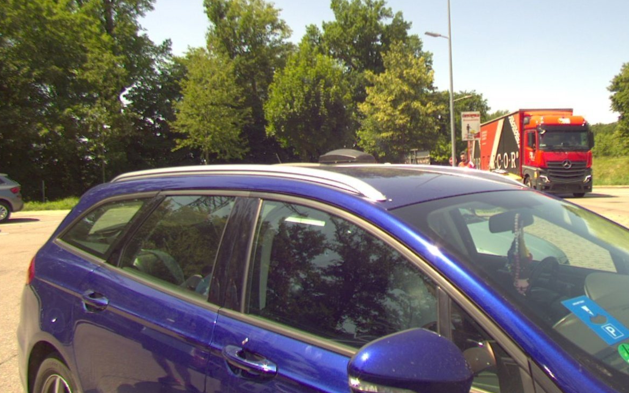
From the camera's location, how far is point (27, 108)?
90.5ft

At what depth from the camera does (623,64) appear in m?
48.2

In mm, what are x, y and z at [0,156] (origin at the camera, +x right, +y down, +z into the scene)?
(-15664, -2037, 28759)

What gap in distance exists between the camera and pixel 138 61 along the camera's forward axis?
4037 cm

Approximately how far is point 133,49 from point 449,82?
897 inches

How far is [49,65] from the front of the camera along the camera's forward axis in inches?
1058

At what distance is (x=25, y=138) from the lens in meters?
25.9

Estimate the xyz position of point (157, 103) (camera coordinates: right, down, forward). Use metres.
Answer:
(-10.69, -6.28, 38.01)

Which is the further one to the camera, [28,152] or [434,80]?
[28,152]

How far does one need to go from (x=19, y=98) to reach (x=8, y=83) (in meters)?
2.28

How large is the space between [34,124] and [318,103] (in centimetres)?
1612

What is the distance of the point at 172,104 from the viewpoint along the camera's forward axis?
130 feet

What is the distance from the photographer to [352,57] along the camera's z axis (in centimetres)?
6898

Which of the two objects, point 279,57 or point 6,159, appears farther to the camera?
point 279,57

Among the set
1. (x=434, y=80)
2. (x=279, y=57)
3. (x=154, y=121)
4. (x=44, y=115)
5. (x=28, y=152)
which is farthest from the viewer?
(x=279, y=57)

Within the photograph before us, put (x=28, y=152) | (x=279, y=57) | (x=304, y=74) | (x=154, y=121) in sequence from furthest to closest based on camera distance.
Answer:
(x=279, y=57) → (x=154, y=121) → (x=304, y=74) → (x=28, y=152)

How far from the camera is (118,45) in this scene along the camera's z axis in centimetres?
4024

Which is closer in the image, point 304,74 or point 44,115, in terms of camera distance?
point 44,115

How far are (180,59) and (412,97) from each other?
102 ft

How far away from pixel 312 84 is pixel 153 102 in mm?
11938

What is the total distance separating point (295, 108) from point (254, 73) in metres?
13.7

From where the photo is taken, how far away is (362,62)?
6991 cm

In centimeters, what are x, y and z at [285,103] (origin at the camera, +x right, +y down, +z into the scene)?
(-179, -590, 3474)
